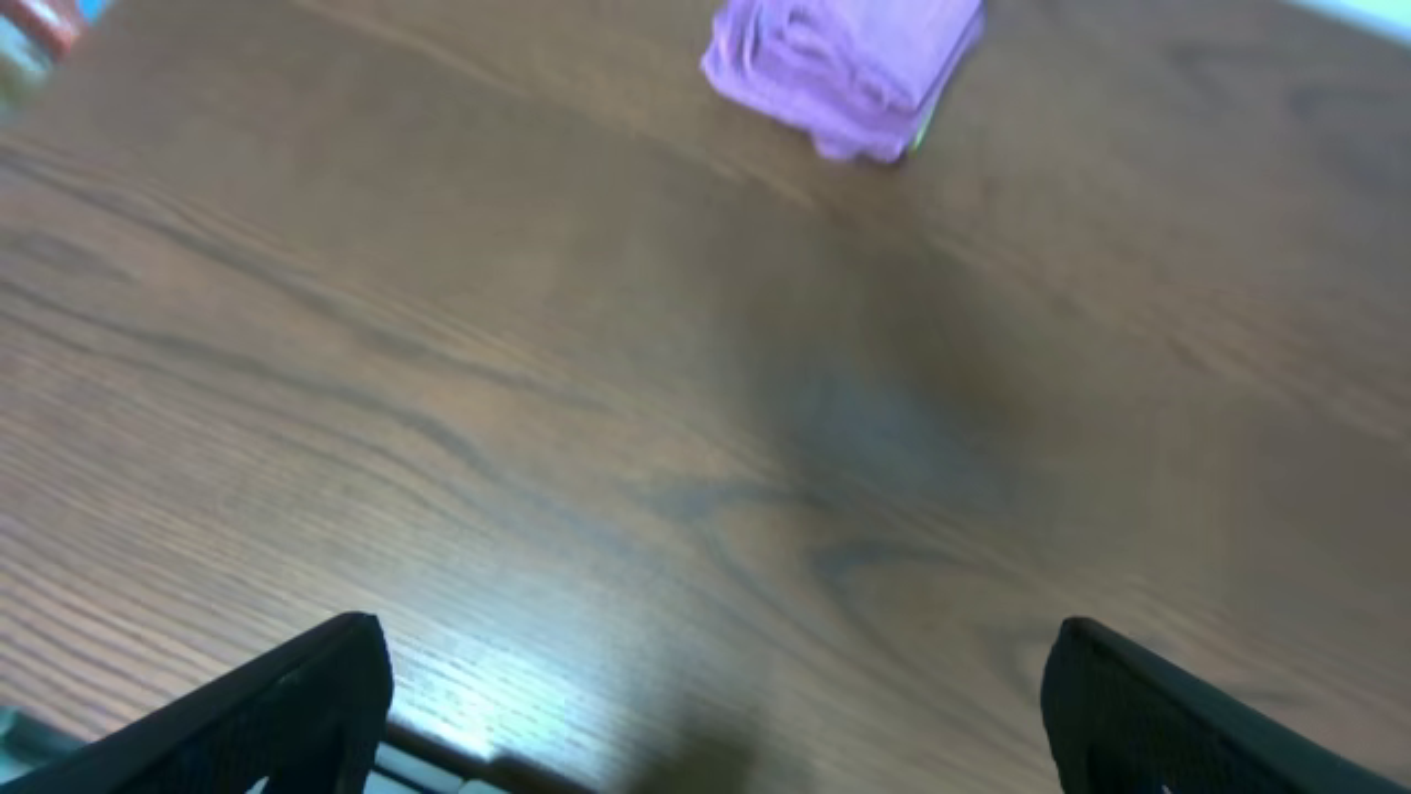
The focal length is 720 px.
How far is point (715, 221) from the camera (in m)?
0.473
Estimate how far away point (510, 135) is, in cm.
48.1
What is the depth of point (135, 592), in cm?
38.9
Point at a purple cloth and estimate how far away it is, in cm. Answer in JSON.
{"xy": [841, 65], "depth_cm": 45.5}
